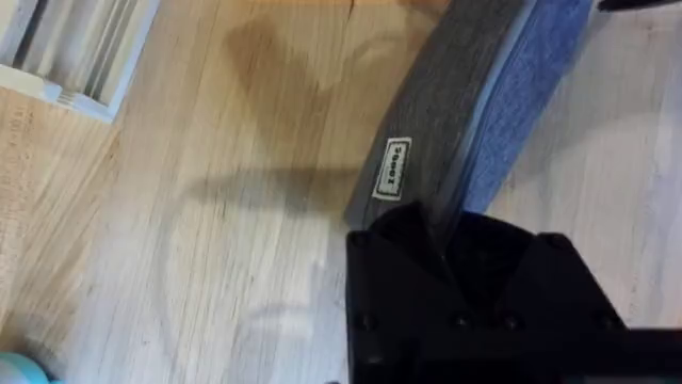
Q1. How far from the camera would you say pixel (360, 84) is?
[a] 14.7 centimeters [b] 95.8 centimeters [c] 51.2 centimeters [d] 27.4 centimeters
A1. d

Q2. Estimate the camera's range to pixel (621, 200).
[a] 13.4 centimeters [b] 54.9 centimeters [c] 27.1 centimeters
A2. c

Q3. Tell me the distance from the viewpoint to pixel (211, 344).
[a] 12.9 centimeters [b] 26.2 centimeters
A3. b

Q4. How far away from the viewer does pixel (169, 46) sit?
[a] 27.5 centimeters [b] 13.3 centimeters
A4. a

